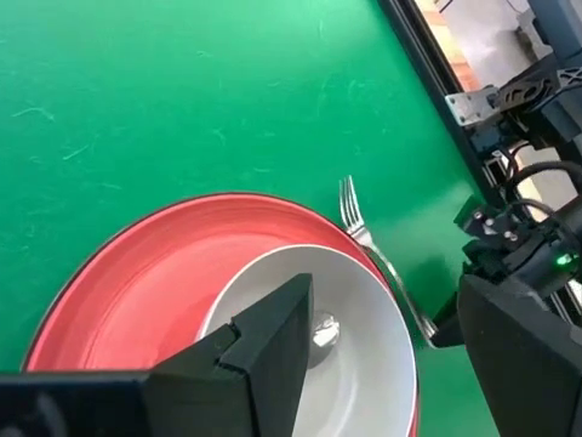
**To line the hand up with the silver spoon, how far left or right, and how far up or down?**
left: 3.2cm and down: 14.0cm

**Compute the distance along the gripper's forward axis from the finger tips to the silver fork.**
about 29.4cm

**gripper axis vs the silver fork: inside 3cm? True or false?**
false

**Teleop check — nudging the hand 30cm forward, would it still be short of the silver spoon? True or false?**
false

